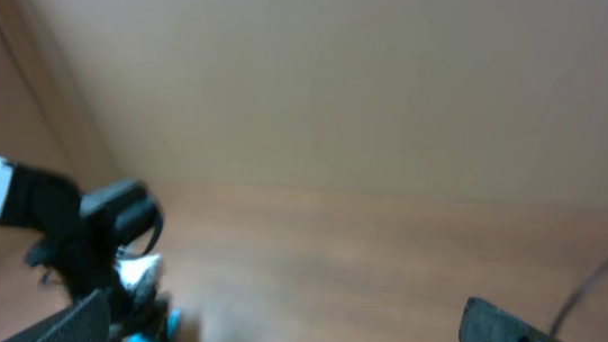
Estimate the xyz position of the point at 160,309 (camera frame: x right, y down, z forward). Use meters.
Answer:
(-0.175, 0.169, 0.429)

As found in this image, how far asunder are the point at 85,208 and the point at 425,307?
0.405 meters

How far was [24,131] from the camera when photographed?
2.682 feet

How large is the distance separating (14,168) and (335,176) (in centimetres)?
51.6

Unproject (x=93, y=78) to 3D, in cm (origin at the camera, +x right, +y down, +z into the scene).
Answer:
(-52.2, -23.1, 88.0)

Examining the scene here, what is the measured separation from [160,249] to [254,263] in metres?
0.222

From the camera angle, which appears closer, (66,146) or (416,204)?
(416,204)

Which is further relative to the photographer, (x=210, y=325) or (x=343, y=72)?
(x=343, y=72)

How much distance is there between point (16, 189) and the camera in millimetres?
302

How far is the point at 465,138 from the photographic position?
0.573 m

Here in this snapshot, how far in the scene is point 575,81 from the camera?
1.572ft

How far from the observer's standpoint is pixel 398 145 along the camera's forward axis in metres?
0.626

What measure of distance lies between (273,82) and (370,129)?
19.6 cm

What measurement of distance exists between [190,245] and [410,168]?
0.427 metres

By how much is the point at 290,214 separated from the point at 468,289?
34.4 cm

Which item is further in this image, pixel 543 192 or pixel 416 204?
pixel 416 204

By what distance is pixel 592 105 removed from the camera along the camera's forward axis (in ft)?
1.587

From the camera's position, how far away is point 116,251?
0.381 metres

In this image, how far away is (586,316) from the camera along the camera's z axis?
0.402 meters

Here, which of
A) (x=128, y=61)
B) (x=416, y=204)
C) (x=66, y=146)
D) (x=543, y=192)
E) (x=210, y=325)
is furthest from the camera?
(x=66, y=146)

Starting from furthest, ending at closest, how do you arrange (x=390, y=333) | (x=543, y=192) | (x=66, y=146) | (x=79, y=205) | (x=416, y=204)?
(x=66, y=146) > (x=416, y=204) > (x=543, y=192) > (x=390, y=333) > (x=79, y=205)

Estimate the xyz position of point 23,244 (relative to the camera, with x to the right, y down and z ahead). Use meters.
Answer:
(-0.671, 0.176, 0.824)

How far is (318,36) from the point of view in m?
0.591
